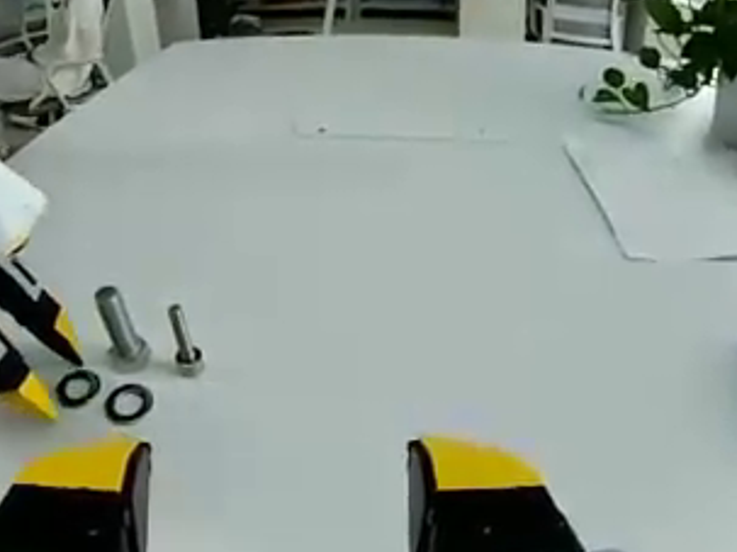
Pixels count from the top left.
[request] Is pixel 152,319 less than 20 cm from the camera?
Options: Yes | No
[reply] No
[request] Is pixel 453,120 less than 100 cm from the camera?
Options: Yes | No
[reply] Yes
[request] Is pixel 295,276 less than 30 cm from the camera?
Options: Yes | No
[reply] No
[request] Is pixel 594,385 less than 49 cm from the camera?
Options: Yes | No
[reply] Yes
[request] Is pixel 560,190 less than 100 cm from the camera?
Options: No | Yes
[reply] Yes
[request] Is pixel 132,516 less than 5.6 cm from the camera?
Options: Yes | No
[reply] No
